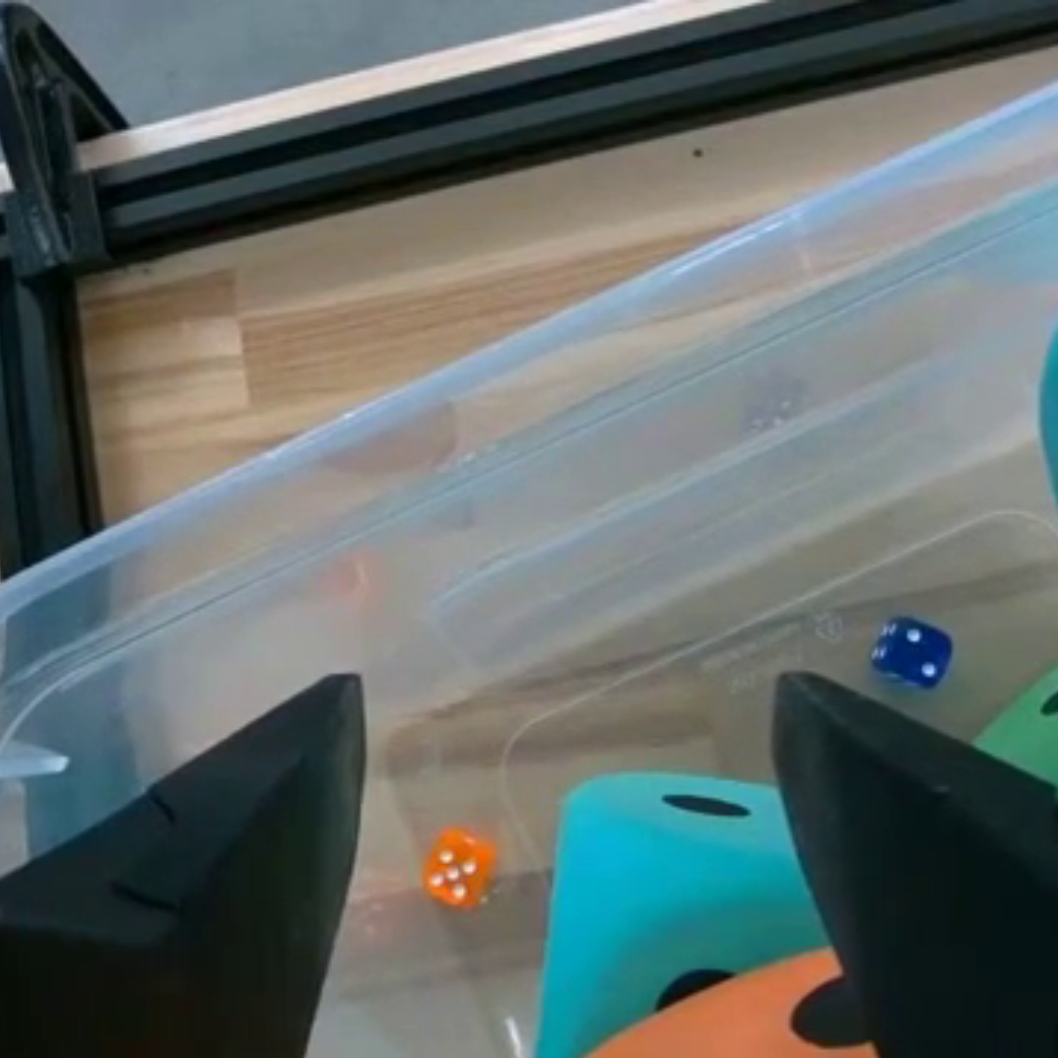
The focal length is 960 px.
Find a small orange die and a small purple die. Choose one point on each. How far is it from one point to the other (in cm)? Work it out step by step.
Small orange die: at (456, 876), depth ≈ 24.0 cm
Small purple die: at (914, 645), depth ≈ 22.9 cm
Offset in the image plane ≈ 12.5 cm
Depth offset = 24.0 − 22.9 = 1.1 cm
Distance = √(offset in the image plane² + depth offset²) = √(12.5² + 1.1²) = 12.5 cm
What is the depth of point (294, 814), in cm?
7.8
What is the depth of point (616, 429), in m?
0.25
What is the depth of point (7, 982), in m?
0.04
